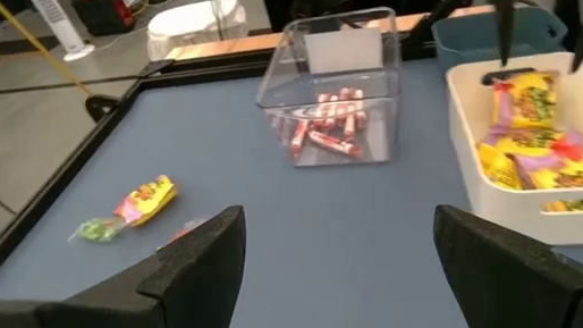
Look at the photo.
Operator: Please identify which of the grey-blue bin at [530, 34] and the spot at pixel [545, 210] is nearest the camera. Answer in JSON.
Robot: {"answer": "spot at pixel [545, 210]"}
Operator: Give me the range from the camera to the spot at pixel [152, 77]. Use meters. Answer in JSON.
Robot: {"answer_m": 0.728}
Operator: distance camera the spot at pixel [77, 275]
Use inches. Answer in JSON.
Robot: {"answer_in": 16.4}
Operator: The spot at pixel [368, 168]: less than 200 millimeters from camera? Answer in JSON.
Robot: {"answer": false}
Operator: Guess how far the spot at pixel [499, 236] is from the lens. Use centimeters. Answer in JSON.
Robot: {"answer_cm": 8.0}
